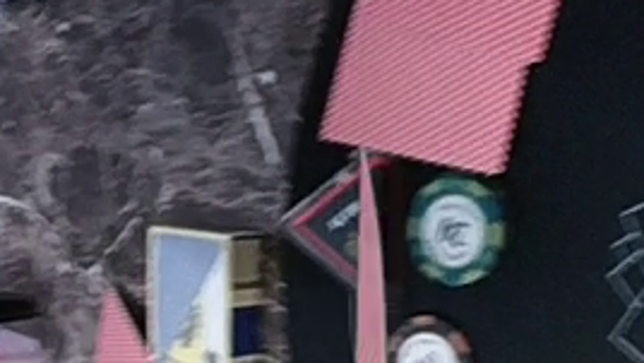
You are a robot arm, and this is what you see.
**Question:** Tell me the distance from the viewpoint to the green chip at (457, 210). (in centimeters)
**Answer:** 29.8 cm.

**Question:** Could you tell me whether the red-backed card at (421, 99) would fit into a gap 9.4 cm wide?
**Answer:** Yes.

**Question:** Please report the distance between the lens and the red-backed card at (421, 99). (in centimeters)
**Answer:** 31.8 cm.

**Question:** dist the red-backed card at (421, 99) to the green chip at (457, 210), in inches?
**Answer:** 1.8 in.

